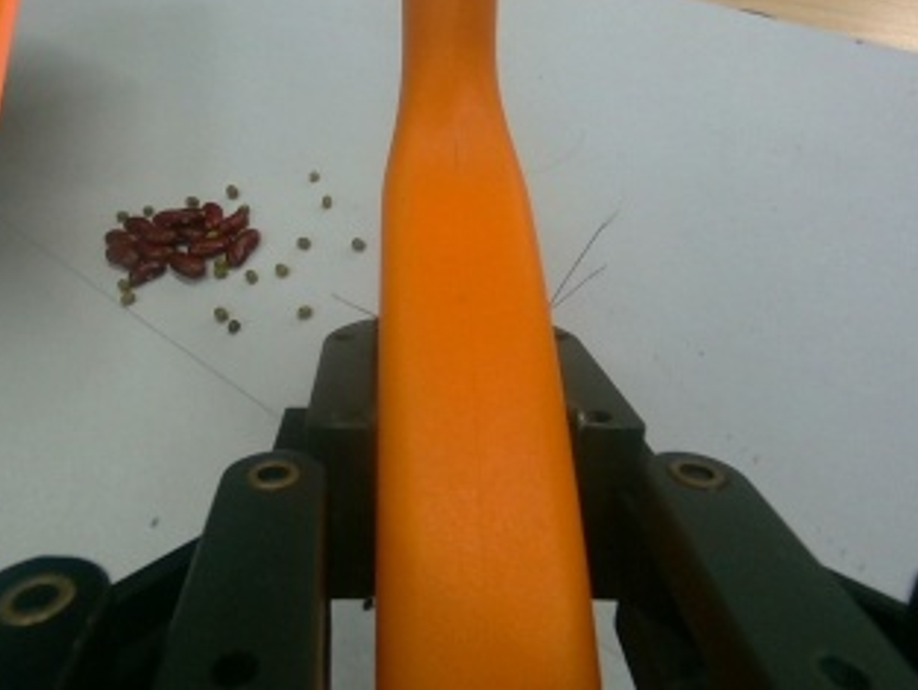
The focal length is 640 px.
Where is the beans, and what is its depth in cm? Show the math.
Position in the image: (177, 242)
Edges: (106, 258), (250, 228)
Apparent size = sqrt((250 - 106)^2 + (258 - 228)^2) = 147 px
Actual size: about 5.7 cm
Distance from the camera = focal length * actual size / apparent size = 640 * 5.7 / 147 = 24.8 cm
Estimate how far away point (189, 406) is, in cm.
21.0
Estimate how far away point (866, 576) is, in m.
0.17
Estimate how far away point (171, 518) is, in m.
0.19
